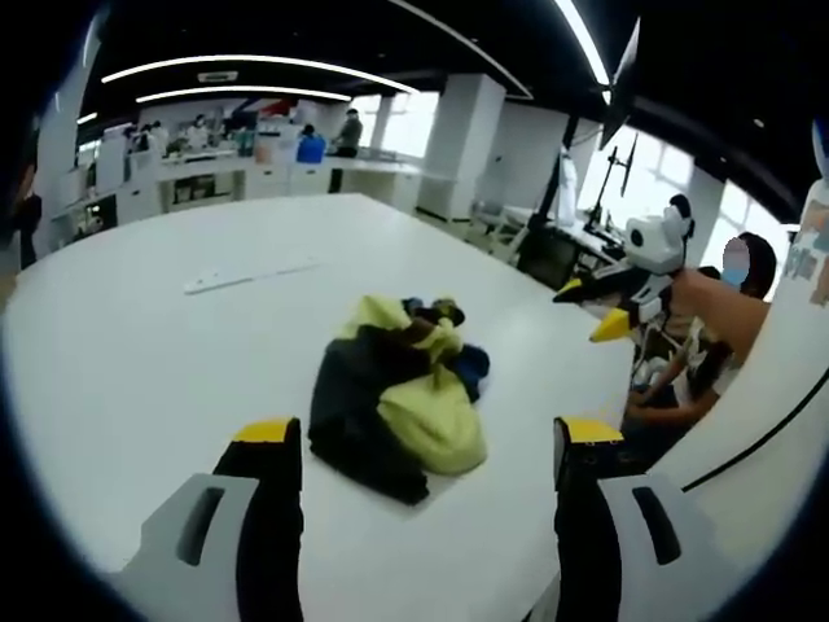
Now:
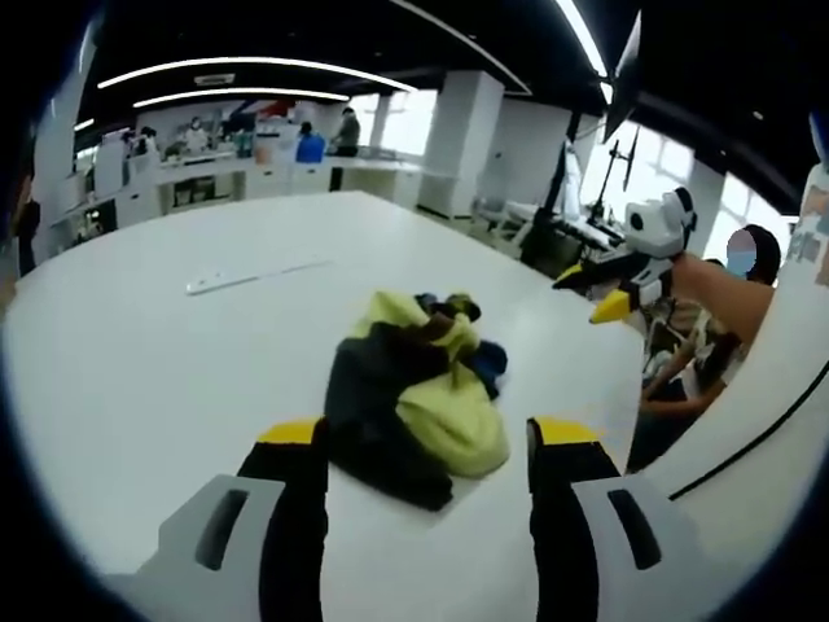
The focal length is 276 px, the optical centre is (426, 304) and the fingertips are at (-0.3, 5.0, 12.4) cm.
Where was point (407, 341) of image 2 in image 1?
[393, 343]
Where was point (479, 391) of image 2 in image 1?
[460, 393]
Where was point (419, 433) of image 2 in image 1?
[398, 431]
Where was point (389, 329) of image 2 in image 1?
[376, 332]
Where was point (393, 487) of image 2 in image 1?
[375, 482]
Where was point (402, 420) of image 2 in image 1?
[382, 418]
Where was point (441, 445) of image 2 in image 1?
[418, 443]
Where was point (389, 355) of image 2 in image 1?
[374, 357]
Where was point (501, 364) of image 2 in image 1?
[484, 368]
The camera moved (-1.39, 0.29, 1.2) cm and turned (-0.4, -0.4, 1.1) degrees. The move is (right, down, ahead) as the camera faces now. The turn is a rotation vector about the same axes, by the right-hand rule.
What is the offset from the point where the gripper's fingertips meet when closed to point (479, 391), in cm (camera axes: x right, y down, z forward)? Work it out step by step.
Same point in image 1: (460, 393)
Lens distortion: too large to triangulate
Estimated depth ≈ 26.6 cm
Right of the camera ≈ 5.4 cm
Down from the camera ≈ 8.8 cm
From the fingertips = (right, down, depth) - fingertips = (5.4, 8.8, 26.6) - (-0.3, 5.0, 12.4) = (5.7, 3.8, 14.2) cm
Would closing now pinch that exact spot? no
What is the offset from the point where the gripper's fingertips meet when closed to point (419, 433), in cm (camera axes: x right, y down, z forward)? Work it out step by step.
Same point in image 1: (398, 431)
Lens distortion: small
With the camera's turn undone = (398, 431) rotated by (0.4, 0.4, -1.1) degrees = (402, 429)
Parallax in x = 402 - 419 = -17 px
Pixels from centre = 402 - 426 = -24 px
Depth = (focal length × move right - pixels from centre × move ahead) / parallax = (276 × (-1.39) - (-24) × 1.2) / (-17) = (-383.64 - (-28.8)) / (-17) = -354.84 / (-17) = 20.9 cm
Right of the camera ≈ -0.6 cm
Down from the camera ≈ 10.6 cm
From the fingertips = (right, down, depth) - fingertips = (-0.6, 10.6, 20.9) - (-0.3, 5.0, 12.4) = (-0.3, 5.6, 8.5) cm
Would closing now pinch that exact spot? no
